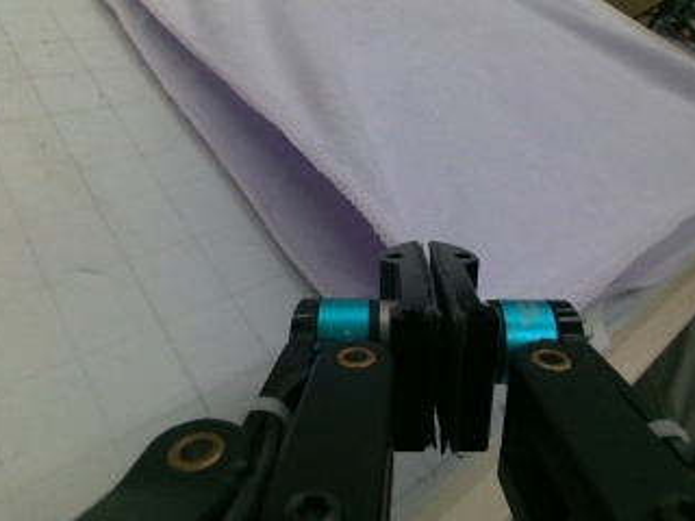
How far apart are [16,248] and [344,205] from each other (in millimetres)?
98

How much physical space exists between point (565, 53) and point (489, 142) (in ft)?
0.55

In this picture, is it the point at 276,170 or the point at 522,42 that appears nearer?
the point at 276,170

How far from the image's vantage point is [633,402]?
0.205ft

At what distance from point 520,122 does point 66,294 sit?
222 millimetres

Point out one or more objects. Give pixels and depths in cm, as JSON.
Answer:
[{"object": "cloth", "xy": [524, 120], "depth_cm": 25.2}]

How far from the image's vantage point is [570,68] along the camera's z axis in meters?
0.32

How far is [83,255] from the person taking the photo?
0.14 meters

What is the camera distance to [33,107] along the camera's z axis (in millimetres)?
172

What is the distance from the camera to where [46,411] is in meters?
0.11

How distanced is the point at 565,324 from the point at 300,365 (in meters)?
0.05

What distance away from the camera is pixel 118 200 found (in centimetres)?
15.4

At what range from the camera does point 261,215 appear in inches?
6.34

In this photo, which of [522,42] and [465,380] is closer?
[465,380]

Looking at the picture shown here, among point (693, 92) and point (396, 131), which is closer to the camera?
point (396, 131)

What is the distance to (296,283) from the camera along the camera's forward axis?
0.15 metres

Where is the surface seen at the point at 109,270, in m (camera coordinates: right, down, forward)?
(-0.067, 0.003, 0.137)

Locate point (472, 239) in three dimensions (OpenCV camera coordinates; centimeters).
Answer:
(4.9, -0.8, 18.0)
